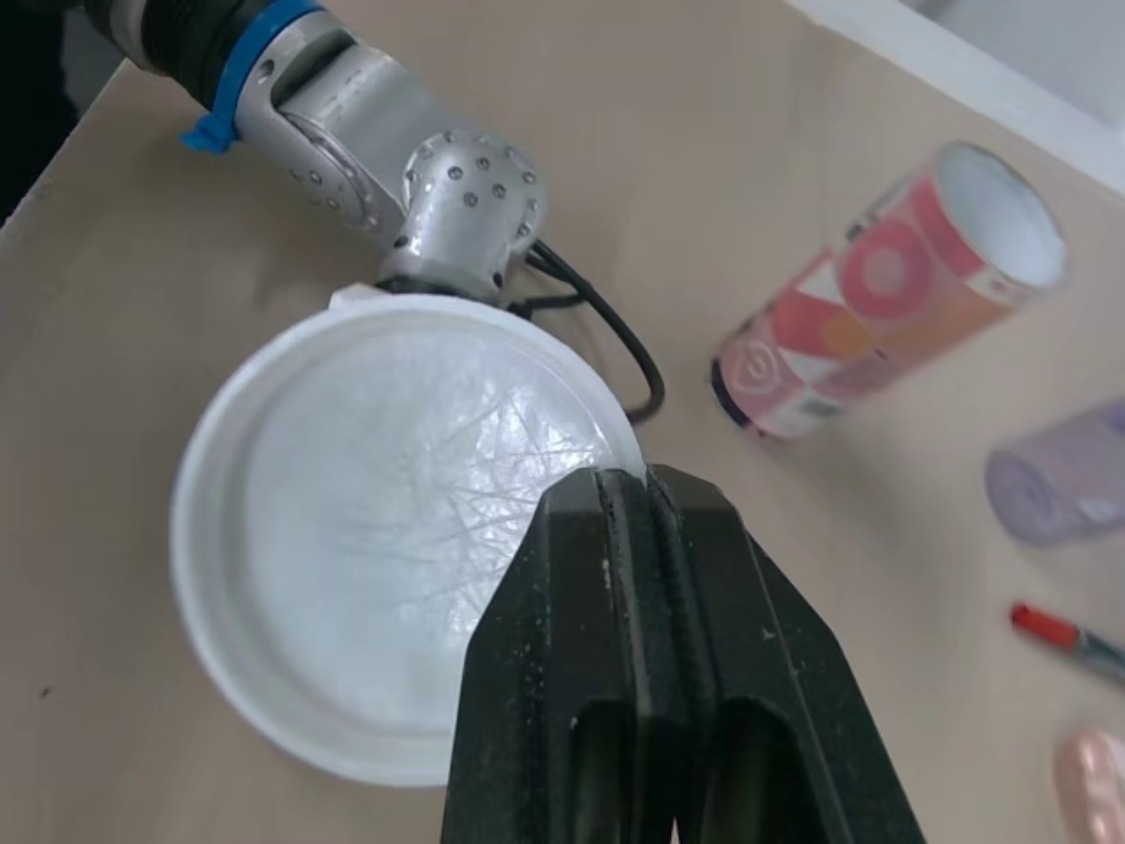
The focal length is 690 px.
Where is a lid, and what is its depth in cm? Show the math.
Pixel: (370, 466)
Endpoints: (246, 717), (507, 316)
Apparent size = √((507 − 246)² + (717 − 316)²) = 478 px
Real size ≈ 7.2 cm
Depth = focal length × real size ÷ apparent size = 690 × 7.2 ÷ 478 = 10.4 cm
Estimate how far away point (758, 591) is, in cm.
6.5
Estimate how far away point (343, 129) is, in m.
0.248
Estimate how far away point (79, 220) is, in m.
0.267
